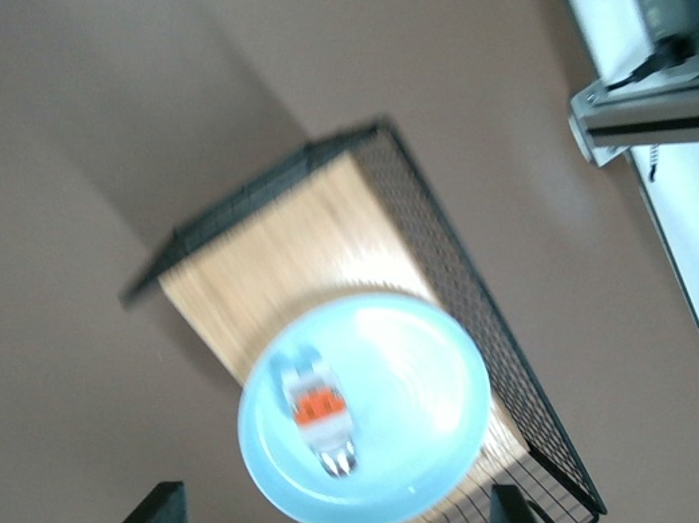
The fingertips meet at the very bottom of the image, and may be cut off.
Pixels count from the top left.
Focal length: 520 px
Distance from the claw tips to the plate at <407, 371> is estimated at 229 mm.
